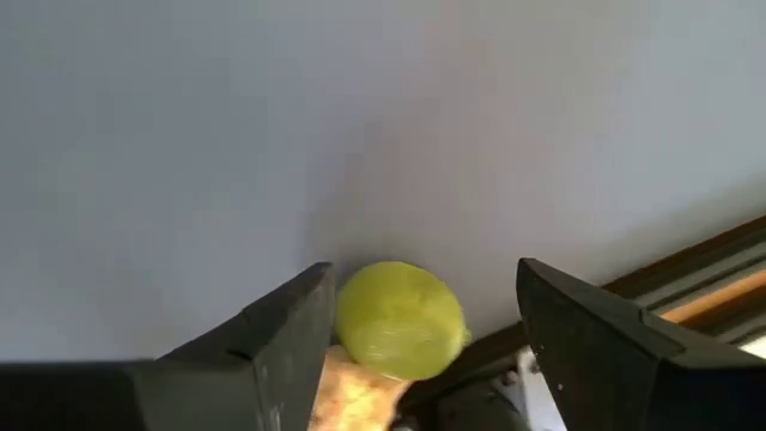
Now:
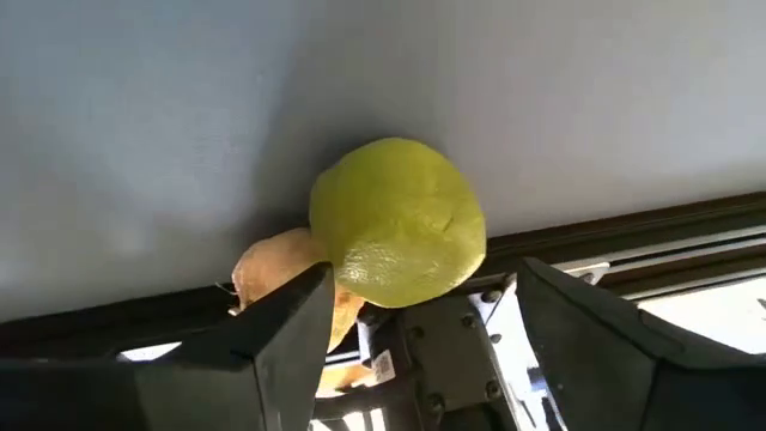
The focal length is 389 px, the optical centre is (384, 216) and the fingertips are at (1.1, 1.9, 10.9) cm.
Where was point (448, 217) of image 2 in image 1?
[418, 294]
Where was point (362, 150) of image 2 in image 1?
[363, 269]
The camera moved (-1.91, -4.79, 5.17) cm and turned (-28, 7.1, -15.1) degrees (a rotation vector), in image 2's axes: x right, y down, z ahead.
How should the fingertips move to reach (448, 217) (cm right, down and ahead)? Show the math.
In image 1: (418, 294)
Lens distortion: small
Without the rotation = (418, 294) rotated by (28, -7.1, 15.1) degrees = (373, 101)
Parallax in y = 101 − 217 = -116 px
Pixels from centre = 101 − 216 = -115 px
Depth = (focal length × move down − pixels from centre × move ahead) / parallax = (389 × (-4.79) − (-115) × 5.17) / (-116) = (-1863.31 − (-594.55)) / (-116) = -1268.76 / (-116) = 10.9 cm
Right of the camera = (x − centre x) × depth / focal length = (448 − 384) × 10.9 / 389 = 1.8 cm
Down from the camera = (y − centre y) × depth / focal length = (217 − 216) × 10.9 / 389 = 0.0 cm
Offset = (right, down, depth) − fingertips = (1.8, 0.0, 10.9) − (1.1, 1.9, 10.9) = (0.7, -1.9, 0.0) cm
Between the fingers? maybe
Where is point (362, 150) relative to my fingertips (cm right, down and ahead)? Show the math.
In image 1: (363, 269)
Lens distortion: small
Without the rotation = (363, 269) rotated by (28, -7.1, 15.1) degrees = (323, 59)
Parallax in y = 59 − 150 = -91 px
Pixels from centre = 59 − 216 = -157 px
Depth = (focal length × move down − pixels from centre × move ahead) / parallax = (389 × (-4.79) − (-157) × 5.17) / (-91) = (-1863.31 − (-811.69)) / (-91) = -1051.62 / (-91) = 11.6 cm
Right of the camera = (x − centre x) × depth / focal length = (362 − 384) × 11.6 / 389 = -0.7 cm
Down from the camera = (y − centre y) × depth / focal length = (150 − 216) × 11.6 / 389 = -2.0 cm
Offset = (right, down, depth) − fingertips = (-0.7, -2.0, 11.6) − (1.1, 1.9, 10.9) = (-1.8, -3.9, 0.7) cm
Between the fingers? no
